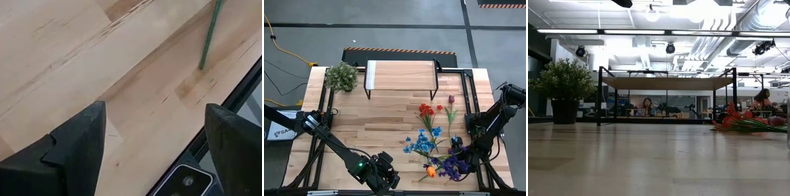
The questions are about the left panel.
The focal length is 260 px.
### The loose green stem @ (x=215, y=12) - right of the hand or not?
Yes

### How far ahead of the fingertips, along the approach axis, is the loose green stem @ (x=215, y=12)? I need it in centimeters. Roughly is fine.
21 cm or so.

